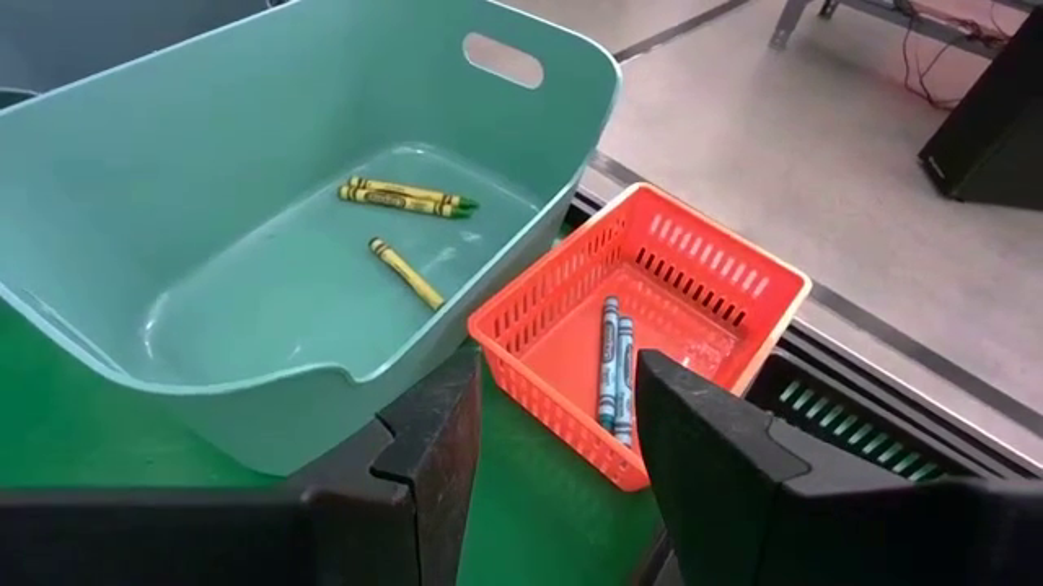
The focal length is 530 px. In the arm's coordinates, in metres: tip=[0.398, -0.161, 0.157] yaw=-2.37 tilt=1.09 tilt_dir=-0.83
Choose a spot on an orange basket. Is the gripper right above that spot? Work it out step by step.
Orange basket: pixel (717, 244)
Going straight down, the gripper lands at: (526, 579)
Gap right in the image ≈ 0.109 m
Gap up in the image ≈ 0.162 m
Image right, in the arm's axes = (cos(yaw), sin(yaw)) = (cos(-2.37), sin(-2.37)) = (-0.717, -0.697)
Image up, in the arm's axes = (-sin(yaw), cos(yaw)) = (0.697, -0.717)
Move = gap right * image right + gap up * image up = 0.109 * (-0.717, -0.697) + 0.162 * (0.697, -0.717) = (0.035, -0.192) m
New position = tip + move = (0.398, -0.161) + (0.035, -0.192) = (0.433, -0.353) m
Distance to move = sqrt(0.035^2 + (-0.192)^2) = 0.195 m
Lined up (within 0.02 m)? 0.195 >= 0.02, so no
